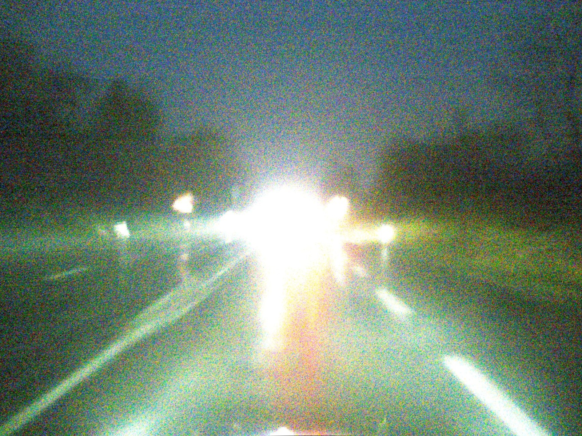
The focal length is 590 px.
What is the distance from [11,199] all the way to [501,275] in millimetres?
25028

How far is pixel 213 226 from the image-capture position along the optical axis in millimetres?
54865

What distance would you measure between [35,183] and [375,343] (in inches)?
1278

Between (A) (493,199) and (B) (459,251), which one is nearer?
(B) (459,251)

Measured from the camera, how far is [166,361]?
20.2 ft

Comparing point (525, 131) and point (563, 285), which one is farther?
point (525, 131)

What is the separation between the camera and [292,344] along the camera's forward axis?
7015 millimetres

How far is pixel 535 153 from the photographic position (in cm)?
2599

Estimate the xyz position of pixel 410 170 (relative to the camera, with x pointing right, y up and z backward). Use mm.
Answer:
(9005, 3402, -44169)

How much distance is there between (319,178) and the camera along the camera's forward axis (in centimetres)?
5450

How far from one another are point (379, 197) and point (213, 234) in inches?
616

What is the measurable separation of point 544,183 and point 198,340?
23067mm

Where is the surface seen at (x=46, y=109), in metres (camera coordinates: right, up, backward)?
(-15.85, 6.74, -38.68)

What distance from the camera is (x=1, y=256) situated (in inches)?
823

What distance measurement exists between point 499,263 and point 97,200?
30.8 meters

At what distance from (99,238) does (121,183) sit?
13.6 m

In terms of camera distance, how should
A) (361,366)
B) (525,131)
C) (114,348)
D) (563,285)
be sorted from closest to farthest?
1. (361,366)
2. (114,348)
3. (563,285)
4. (525,131)

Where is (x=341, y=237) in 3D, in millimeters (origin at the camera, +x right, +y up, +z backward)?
(4678, -1749, -54401)

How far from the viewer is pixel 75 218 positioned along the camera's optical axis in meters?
36.5

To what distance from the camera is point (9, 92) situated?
35.2 meters

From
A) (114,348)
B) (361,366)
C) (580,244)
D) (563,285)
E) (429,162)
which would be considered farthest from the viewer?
(429,162)

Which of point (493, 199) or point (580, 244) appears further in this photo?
point (493, 199)

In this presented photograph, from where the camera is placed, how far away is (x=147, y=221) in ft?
160
